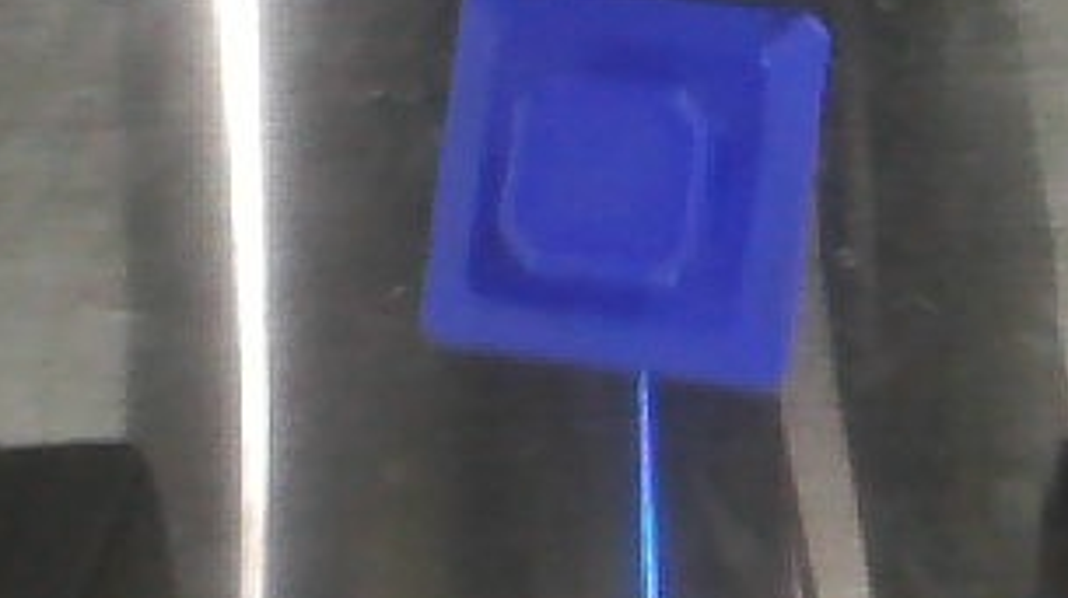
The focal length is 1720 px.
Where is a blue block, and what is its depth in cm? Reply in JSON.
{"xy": [625, 197], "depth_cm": 21.1}
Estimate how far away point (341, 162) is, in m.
0.28
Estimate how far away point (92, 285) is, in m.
0.28
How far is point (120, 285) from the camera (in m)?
0.28
